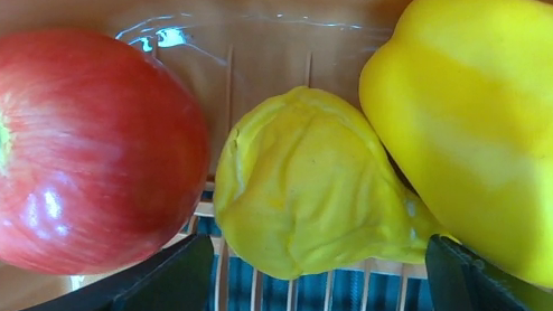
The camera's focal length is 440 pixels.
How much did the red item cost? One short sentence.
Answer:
The photo can't tell its price.
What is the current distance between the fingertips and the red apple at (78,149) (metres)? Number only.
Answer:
0.077
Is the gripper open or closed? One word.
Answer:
Open
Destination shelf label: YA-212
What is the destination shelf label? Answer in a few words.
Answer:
YA-212
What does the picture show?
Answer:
A close-up of a round, shiny red fruit-like item and two yellow items, with dark gripper fingers at the bottom edge.
